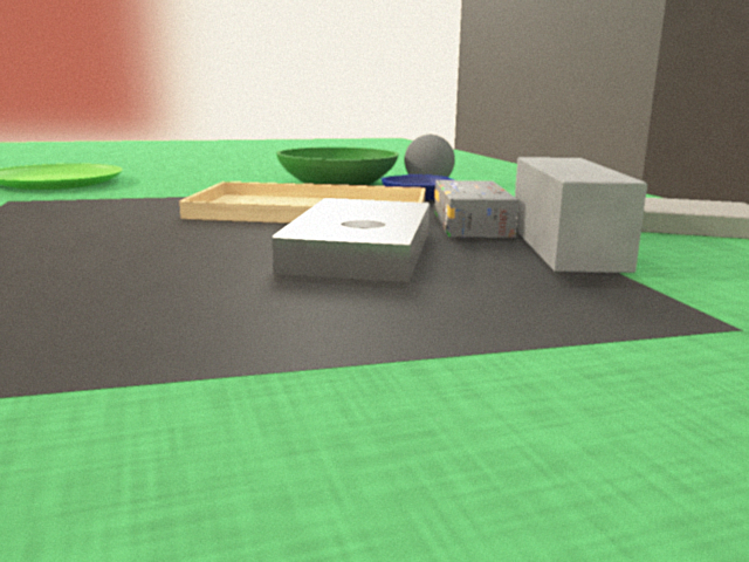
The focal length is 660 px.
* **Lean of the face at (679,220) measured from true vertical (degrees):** 1
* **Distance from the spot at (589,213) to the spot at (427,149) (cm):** 33.0
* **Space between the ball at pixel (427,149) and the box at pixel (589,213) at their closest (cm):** 19.3
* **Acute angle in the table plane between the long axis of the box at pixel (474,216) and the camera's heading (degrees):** 2
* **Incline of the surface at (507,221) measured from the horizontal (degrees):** 90
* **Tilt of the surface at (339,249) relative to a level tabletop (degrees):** 90
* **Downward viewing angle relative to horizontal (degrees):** 17
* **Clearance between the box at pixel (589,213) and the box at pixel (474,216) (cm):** 0.5
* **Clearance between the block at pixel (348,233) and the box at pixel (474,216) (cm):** 1.4
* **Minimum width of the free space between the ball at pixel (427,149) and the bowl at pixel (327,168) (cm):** 0.7
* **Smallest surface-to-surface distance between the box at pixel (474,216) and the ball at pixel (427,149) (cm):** 13.4
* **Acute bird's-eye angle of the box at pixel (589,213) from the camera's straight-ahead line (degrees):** 0
